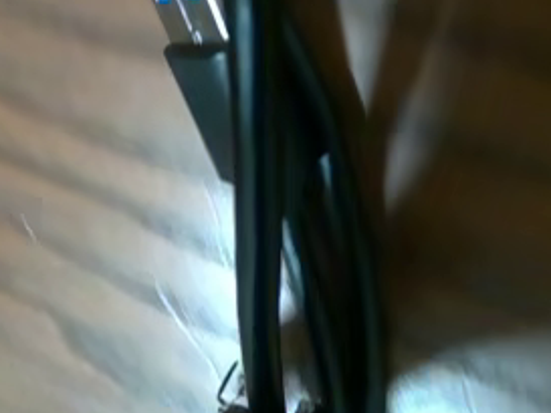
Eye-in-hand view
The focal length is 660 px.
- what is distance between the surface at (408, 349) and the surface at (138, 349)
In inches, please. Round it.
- 2 inches
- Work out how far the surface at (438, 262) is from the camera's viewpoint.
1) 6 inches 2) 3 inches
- 2)
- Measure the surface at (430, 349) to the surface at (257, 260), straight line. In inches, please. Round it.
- 1 inch
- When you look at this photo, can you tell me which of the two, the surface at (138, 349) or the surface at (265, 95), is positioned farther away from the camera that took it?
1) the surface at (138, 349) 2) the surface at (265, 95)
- 1)
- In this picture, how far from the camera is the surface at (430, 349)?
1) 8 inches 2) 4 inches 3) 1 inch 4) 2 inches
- 2)
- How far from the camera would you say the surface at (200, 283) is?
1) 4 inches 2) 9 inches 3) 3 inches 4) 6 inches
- 1)
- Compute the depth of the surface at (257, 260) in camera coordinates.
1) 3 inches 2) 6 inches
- 1)
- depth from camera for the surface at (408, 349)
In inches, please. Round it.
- 4 inches
